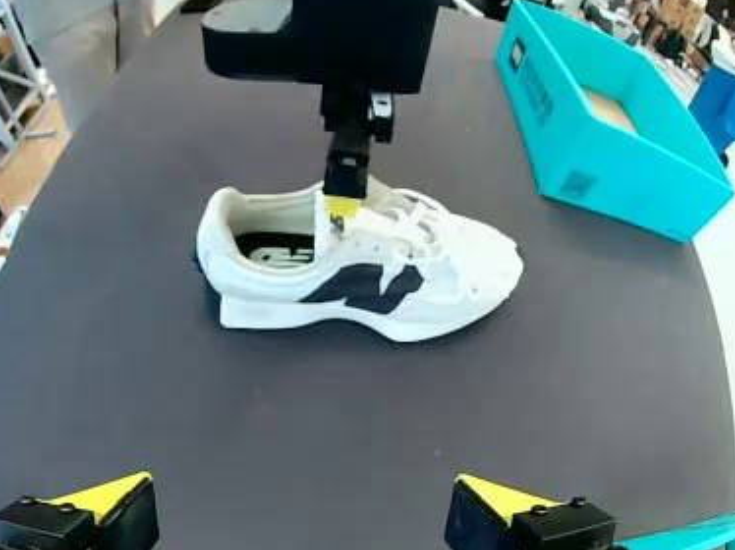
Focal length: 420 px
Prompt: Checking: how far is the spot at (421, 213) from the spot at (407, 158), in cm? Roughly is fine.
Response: 19

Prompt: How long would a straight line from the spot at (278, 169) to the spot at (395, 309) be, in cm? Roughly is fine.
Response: 23

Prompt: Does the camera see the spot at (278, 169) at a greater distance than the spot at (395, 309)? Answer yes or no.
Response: Yes

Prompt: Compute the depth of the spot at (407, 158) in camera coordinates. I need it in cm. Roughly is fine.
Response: 50

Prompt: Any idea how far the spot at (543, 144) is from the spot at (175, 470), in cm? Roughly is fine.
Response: 56

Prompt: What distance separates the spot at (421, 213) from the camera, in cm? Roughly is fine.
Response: 33

